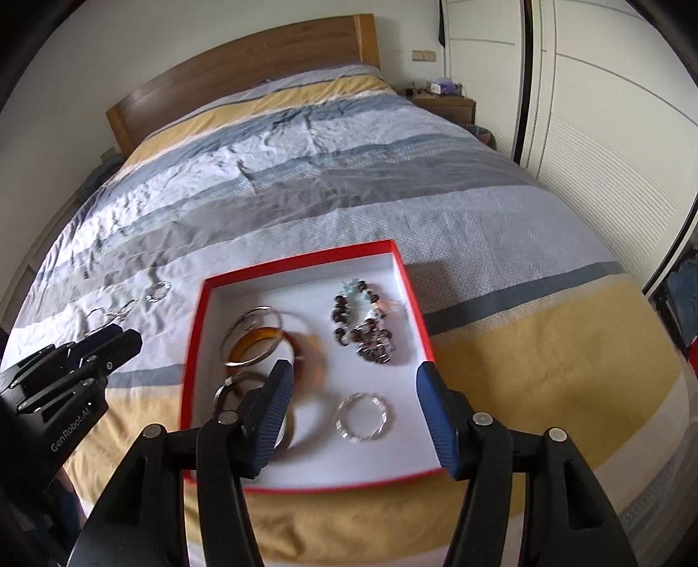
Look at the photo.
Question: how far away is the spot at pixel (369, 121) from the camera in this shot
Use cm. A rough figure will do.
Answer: In this image, the depth of the spot at pixel (369, 121) is roughly 65 centimetres.

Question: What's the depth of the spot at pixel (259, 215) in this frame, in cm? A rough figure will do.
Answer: The spot at pixel (259, 215) has a depth from the camera of 38 centimetres.

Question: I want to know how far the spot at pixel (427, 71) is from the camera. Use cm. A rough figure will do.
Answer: The z-distance from the camera to the spot at pixel (427, 71) is 131 centimetres.

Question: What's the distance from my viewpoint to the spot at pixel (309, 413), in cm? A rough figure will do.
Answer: The depth of the spot at pixel (309, 413) is 20 centimetres.

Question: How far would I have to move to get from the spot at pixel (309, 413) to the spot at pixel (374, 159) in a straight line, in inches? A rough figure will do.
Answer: A string stretched from the spot at pixel (309, 413) to the spot at pixel (374, 159) would measure 18 inches.

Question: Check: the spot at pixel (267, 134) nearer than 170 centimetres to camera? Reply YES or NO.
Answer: YES

